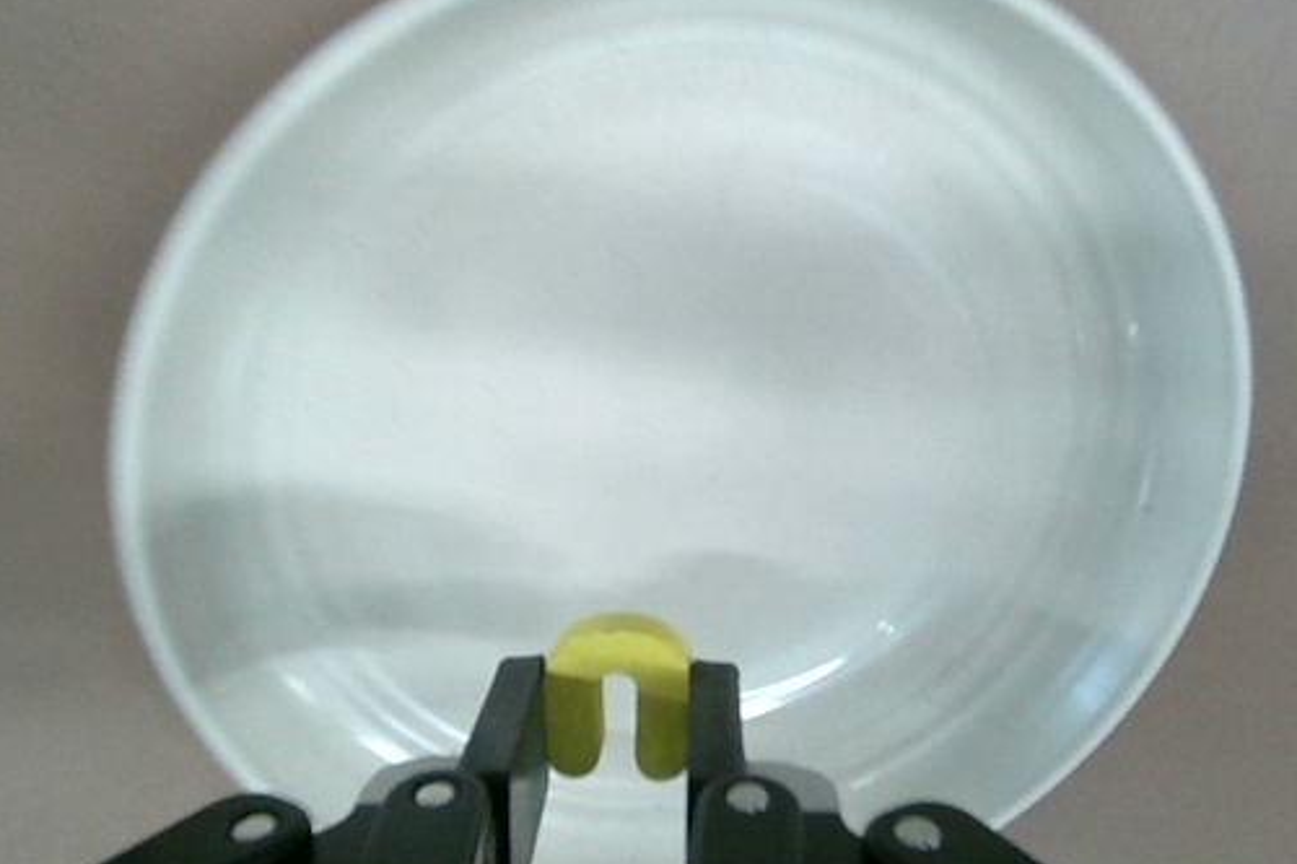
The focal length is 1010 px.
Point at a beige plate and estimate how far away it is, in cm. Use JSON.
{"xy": [683, 250], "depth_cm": 17.8}
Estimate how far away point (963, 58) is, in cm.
16.3
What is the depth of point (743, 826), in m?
0.11
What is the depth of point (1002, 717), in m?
0.21
